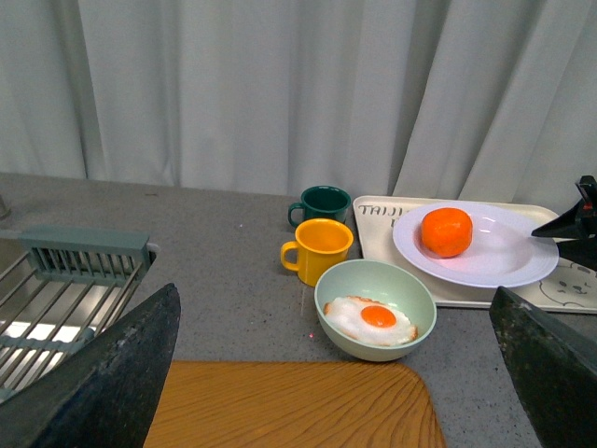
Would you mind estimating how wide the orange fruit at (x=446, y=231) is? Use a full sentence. The breadth of the orange fruit at (x=446, y=231) is about 7.2 centimetres.
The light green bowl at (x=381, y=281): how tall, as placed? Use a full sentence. The light green bowl at (x=381, y=281) rises 5.5 centimetres from the countertop.
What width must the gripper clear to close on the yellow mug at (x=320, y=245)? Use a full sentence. Edge to edge, the yellow mug at (x=320, y=245) spans 8.9 centimetres.
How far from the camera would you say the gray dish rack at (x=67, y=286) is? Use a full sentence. Relative to the camera, the gray dish rack at (x=67, y=286) sits at a depth of 54.9 centimetres.
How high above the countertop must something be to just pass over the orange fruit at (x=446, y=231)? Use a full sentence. The top of the orange fruit at (x=446, y=231) is 7.1 centimetres above the countertop.
